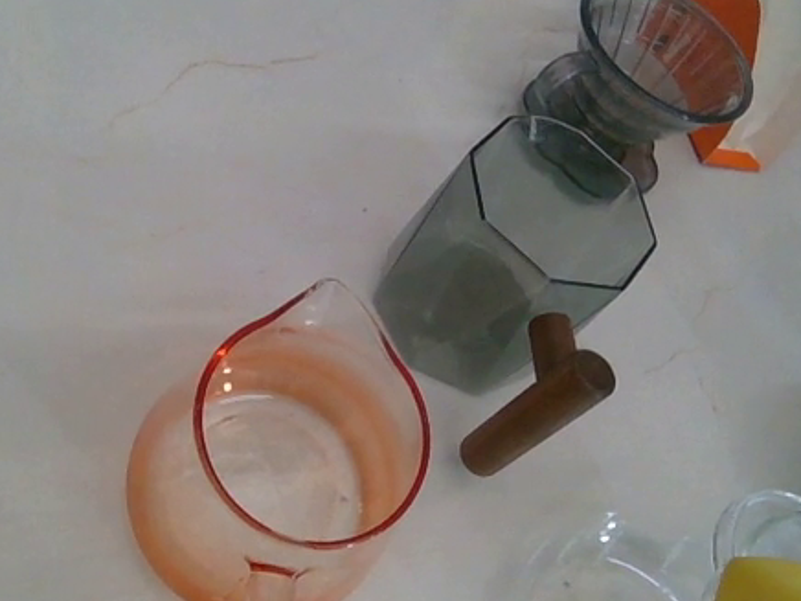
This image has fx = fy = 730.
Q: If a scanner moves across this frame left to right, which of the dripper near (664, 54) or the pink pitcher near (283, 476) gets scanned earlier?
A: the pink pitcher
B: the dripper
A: A
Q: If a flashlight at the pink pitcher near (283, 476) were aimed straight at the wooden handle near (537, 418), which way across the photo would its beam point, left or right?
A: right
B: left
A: A
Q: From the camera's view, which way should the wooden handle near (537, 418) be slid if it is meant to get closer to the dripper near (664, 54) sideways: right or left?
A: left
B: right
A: B
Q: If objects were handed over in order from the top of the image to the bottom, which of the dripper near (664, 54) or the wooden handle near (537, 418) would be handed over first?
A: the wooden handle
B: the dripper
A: B
